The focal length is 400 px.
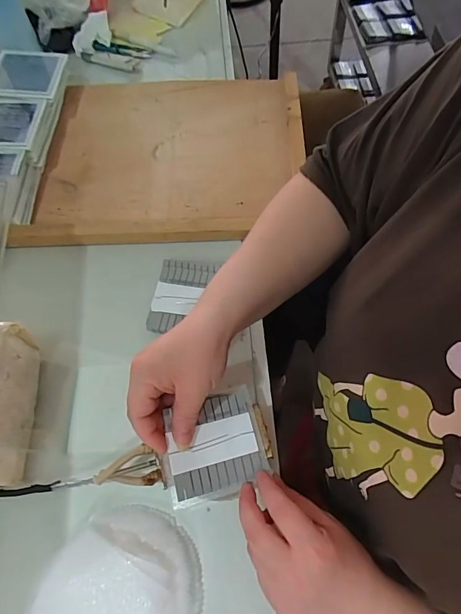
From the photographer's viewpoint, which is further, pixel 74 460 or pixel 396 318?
pixel 74 460

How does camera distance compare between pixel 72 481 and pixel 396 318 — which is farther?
pixel 72 481

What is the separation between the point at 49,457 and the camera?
40.3 cm

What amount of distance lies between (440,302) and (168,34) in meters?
0.77

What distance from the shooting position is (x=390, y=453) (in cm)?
26.3

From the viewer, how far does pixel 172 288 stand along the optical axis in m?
0.46

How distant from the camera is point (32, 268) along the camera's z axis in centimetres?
53.7

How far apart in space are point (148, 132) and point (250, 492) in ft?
1.71

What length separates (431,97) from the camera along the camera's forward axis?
25.9 centimetres

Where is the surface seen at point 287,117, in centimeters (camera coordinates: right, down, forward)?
(8.4, -27.5, 58.8)

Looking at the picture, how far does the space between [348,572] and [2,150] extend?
2.028 feet

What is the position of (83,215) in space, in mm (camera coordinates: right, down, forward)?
(-190, -117, 536)

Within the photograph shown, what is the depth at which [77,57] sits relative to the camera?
0.72 meters

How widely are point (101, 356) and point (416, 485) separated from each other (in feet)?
1.11

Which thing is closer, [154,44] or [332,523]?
[332,523]

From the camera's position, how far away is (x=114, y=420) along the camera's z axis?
41.9cm

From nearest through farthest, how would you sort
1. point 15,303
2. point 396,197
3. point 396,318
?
1. point 396,318
2. point 396,197
3. point 15,303

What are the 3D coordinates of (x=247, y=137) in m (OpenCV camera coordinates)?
(0.025, -0.244, 0.584)

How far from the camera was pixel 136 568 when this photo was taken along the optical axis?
0.32 meters

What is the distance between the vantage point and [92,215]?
534mm

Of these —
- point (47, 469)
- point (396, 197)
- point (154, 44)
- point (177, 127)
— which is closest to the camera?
point (396, 197)

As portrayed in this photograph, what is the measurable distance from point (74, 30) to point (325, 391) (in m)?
0.76

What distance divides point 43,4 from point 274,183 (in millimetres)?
534
